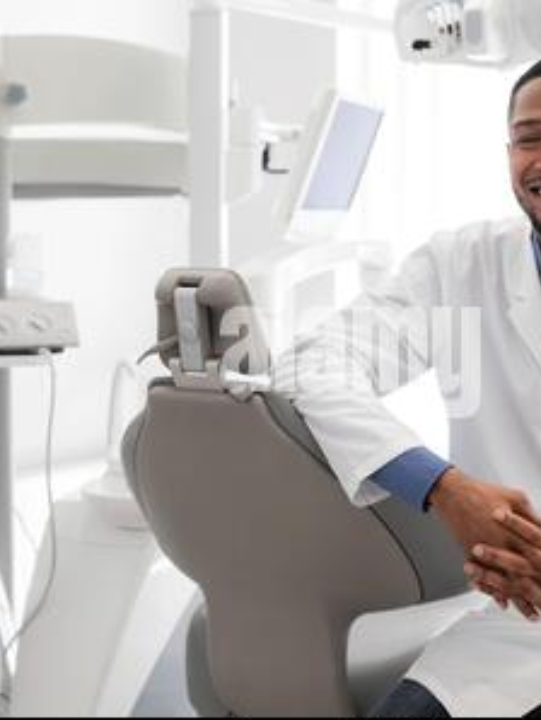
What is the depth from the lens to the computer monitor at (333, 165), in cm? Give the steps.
Opposite edges: (351, 99), (304, 242)
Real size across the line of sight ≈ 23.1 cm
Size in pixels = √((351 - 304)² + (242 - 99)²) = 151 px
Focal length ≈ 1250 px
Depth = focal length × real size / size in pixels = 1250 × 23.1 / 151 = 191.2 cm
